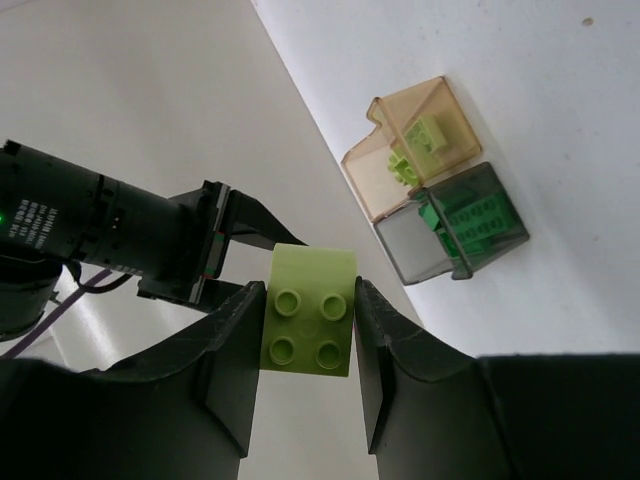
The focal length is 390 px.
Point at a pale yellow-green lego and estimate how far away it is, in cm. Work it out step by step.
Location: (308, 325)
Edges: (303, 373), (315, 248)
Size in the image = √((315 - 303)² + (373 - 248)²) = 126 px
True size ≈ 4.4 cm
Distance from the camera = focal length × true size / size in the image = 390 × 4.4 / 126 = 13.6 cm
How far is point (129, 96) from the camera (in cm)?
66.0
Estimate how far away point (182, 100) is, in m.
0.67
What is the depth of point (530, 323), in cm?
36.6
